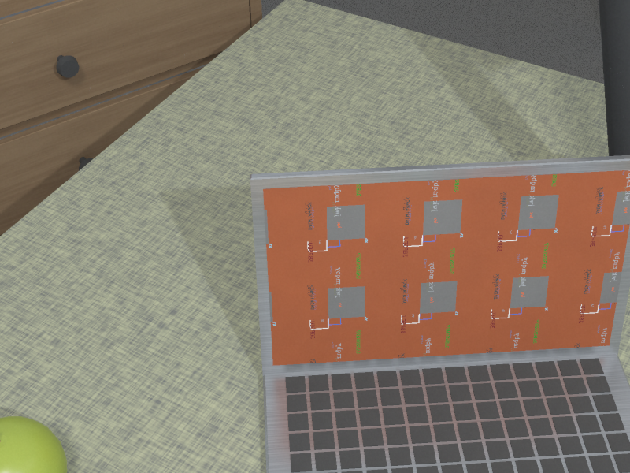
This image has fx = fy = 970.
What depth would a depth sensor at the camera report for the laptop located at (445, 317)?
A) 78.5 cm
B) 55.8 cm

A) 78.5 cm

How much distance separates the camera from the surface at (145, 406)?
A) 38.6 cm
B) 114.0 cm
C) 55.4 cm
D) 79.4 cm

D) 79.4 cm

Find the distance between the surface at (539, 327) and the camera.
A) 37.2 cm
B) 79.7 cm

B) 79.7 cm

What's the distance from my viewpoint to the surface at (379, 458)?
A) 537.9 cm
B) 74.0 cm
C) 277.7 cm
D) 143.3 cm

B) 74.0 cm

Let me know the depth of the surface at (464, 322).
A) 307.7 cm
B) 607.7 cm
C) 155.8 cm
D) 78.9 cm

D) 78.9 cm

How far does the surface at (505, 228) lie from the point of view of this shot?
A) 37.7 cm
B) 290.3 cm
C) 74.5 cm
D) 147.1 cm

C) 74.5 cm

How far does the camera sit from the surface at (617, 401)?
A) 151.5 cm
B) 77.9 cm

B) 77.9 cm

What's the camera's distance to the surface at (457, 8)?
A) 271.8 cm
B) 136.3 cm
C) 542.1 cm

A) 271.8 cm

